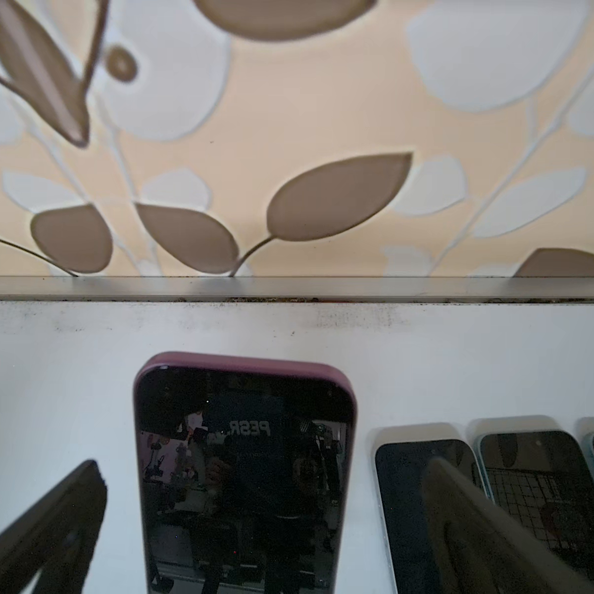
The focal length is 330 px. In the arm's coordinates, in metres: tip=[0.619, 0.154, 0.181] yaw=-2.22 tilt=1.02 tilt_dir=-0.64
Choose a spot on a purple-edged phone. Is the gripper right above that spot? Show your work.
Purple-edged phone: pixel (244, 425)
Where the gripper would land: (261, 481)
Offset right in the image: about -0.004 m
Offset up in the image: about 0.014 m
Image right, in the arm's axes = (cos(yaw), sin(yaw)) = (cos(-2.22), sin(-2.22)) = (-0.605, -0.797)
Image up, in the arm's axes = (-sin(yaw), cos(yaw)) = (0.797, -0.605)
Move = offset right * image right + offset up * image up = -0.004 * (-0.605, -0.797) + 0.014 * (0.797, -0.605) = (0.014, -0.005) m
Target = tip + move = (0.619, 0.154) + (0.014, -0.005) = (0.633, 0.149) m
Distance to move = sqrt(0.014^2 + (-0.005)^2) = 0.015 m
Lined up (within 0.02 m)? 0.015 < 0.02, so yes
